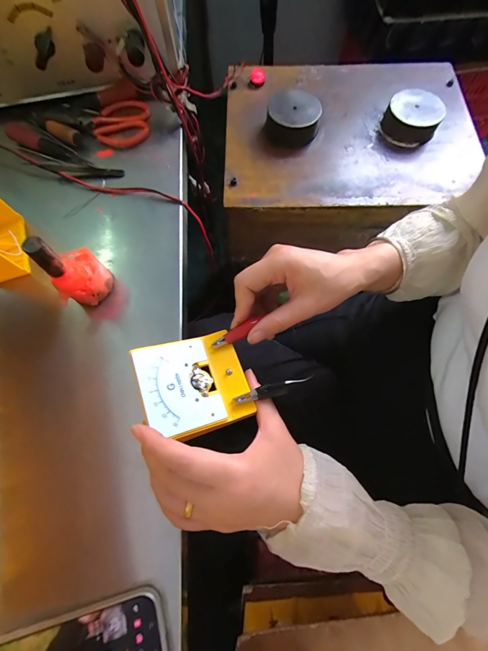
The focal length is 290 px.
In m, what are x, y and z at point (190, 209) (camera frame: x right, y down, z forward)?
(-0.068, -0.145, 0.371)

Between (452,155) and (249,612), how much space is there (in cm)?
82.5

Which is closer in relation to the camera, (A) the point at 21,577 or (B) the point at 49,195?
(A) the point at 21,577

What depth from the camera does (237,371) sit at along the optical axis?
0.862 feet

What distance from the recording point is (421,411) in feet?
1.340

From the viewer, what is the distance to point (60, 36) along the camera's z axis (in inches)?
13.81

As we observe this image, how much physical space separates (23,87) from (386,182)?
1.794ft

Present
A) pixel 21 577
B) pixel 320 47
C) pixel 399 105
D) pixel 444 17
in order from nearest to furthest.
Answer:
pixel 21 577
pixel 399 105
pixel 444 17
pixel 320 47

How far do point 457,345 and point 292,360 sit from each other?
21.3 cm

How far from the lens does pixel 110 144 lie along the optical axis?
38.6 cm

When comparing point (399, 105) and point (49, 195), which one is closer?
point (49, 195)

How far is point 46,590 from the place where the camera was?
0.925 ft

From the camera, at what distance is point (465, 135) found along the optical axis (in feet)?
1.760

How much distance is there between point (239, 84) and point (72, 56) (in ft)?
1.138

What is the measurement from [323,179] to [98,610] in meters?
0.603

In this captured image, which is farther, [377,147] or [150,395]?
[377,147]

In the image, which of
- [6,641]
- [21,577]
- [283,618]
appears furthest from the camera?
[283,618]

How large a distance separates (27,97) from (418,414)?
68.4cm

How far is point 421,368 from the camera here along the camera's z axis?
42.3 cm

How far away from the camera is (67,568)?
301mm

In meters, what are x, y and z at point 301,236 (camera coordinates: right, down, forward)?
(0.111, -0.170, 0.570)

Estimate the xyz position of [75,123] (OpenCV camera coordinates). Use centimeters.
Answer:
(-22.4, -26.6, 38.9)

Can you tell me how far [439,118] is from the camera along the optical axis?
0.515 meters
